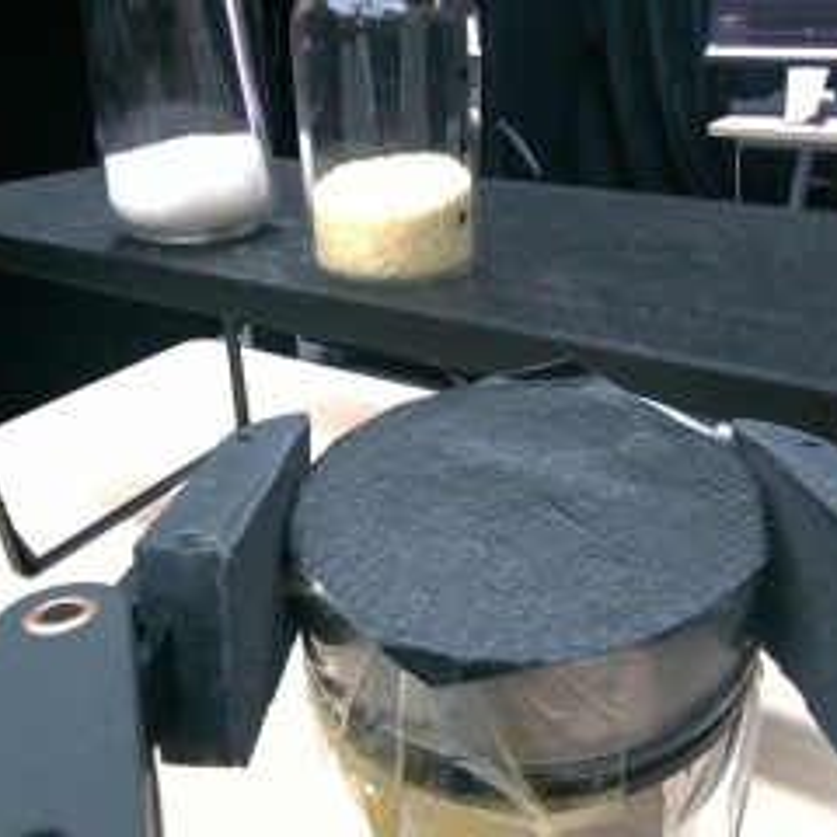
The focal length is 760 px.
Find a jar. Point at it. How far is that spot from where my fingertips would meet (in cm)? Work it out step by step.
Where the fingertips would meet: pixel (511, 461), depth: about 11.2 cm
Jar: pixel (385, 50), depth: about 21.3 cm
Forward = object depth - fingertip depth = 21.3 - 11.2 = 10.1 cm
Right of the fingertips: about -2.7 cm
Down from the fingertips: about -11.0 cm
Straight-line distance = sqrt(forward^2 + right^2 + down^2) = sqrt(10.1^2 + (-2.7)^2 + (-11.0)^2) = 15.2 cm
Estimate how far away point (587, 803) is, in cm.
6.3
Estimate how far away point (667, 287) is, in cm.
24.3
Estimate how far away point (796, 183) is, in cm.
178.9
